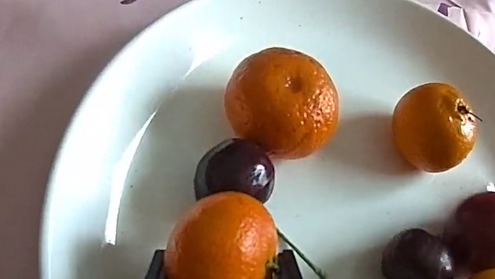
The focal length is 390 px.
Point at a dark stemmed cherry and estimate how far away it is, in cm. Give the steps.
Pixel: (236, 171)
Edge pixels: (196, 168), (274, 171)
Size in pixels = √((274 − 196)² + (171 − 168)²) = 78 px
Physical size ≈ 2.8 cm
Distance from the camera = focal length × physical size / size in pixels = 390 × 2.8 / 78 = 14.0 cm
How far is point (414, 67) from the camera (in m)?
0.192
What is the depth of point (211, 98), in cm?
16.9
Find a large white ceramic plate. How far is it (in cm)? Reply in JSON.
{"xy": [350, 23], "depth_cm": 18.9}
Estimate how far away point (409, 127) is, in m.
0.155
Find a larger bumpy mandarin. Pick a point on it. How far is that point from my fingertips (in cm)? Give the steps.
Where the fingertips would meet: at (221, 262), depth ≈ 13.1 cm
Larger bumpy mandarin: at (281, 103), depth ≈ 14.0 cm
Ahead = object depth − fingertip depth = 14.0 − 13.1 = 0.9 cm
Right of the fingertips ≈ 2.2 cm
Down from the fingertips ≈ -5.5 cm
Straight-line distance = √(ahead² + right² + down²) = √(0.9² + 2.2² + (-5.5)²) = 6.0 cm
